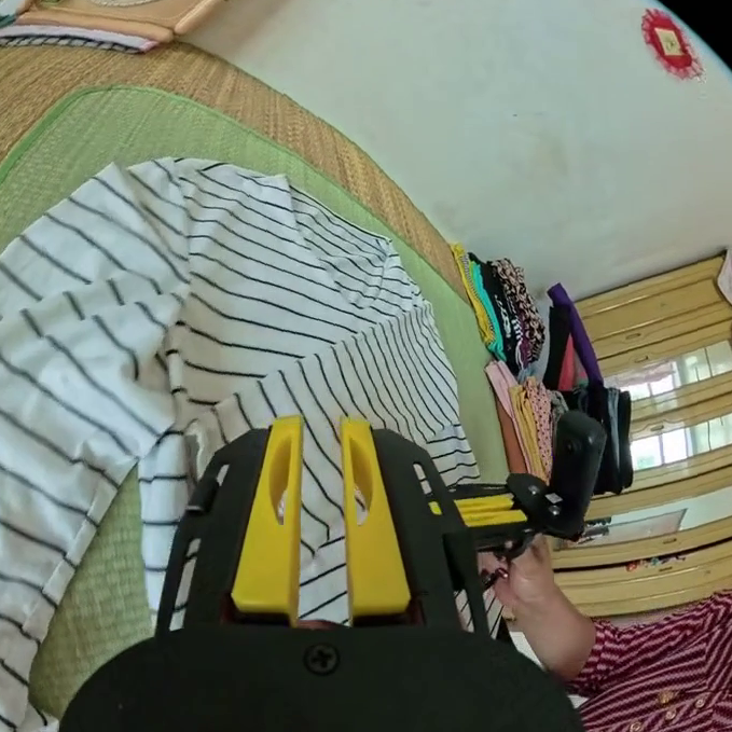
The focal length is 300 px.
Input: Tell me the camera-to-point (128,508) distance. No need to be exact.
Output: 11 centimeters
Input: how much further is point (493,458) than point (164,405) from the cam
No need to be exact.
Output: 53 centimeters
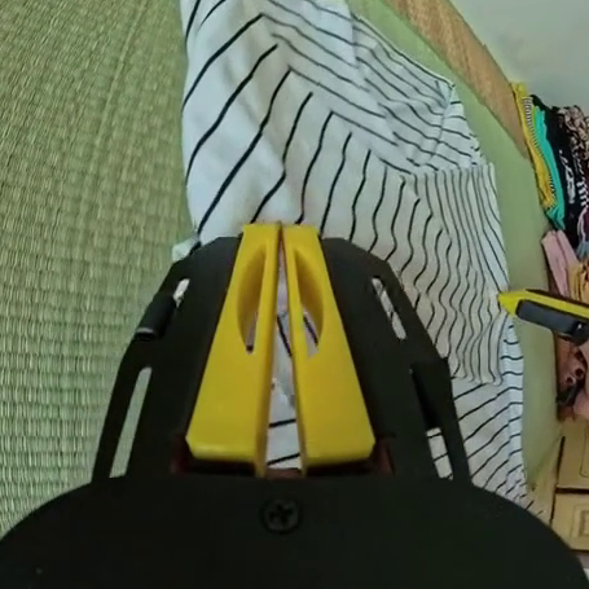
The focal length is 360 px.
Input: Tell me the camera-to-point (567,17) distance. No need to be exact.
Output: 54 centimeters
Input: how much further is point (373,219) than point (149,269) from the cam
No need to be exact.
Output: 11 centimeters
